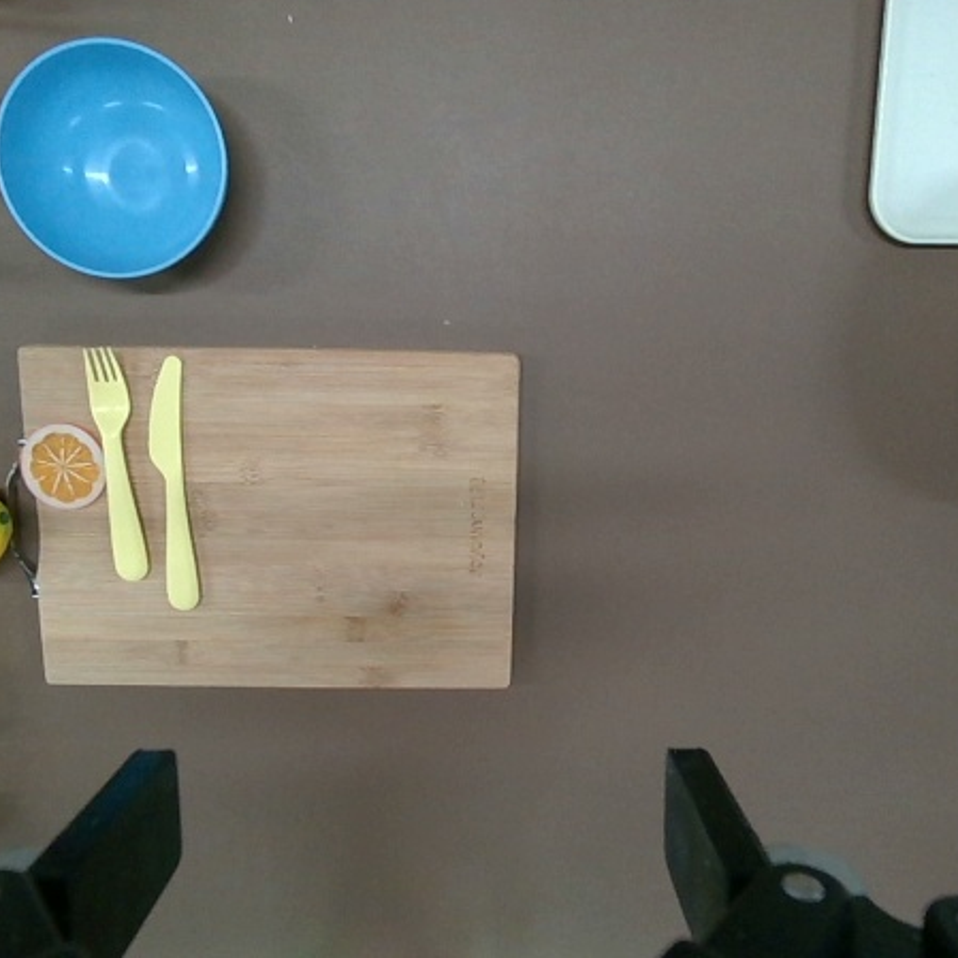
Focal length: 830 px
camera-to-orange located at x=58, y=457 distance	54.9 cm
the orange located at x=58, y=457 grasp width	5.5 cm
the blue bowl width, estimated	13.3 cm
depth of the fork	54.1 cm
